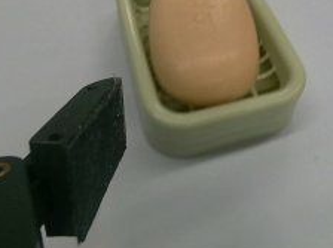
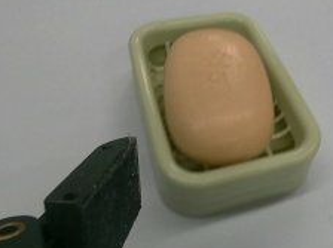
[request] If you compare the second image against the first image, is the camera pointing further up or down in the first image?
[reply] Down.
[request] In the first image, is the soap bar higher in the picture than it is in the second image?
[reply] Yes.
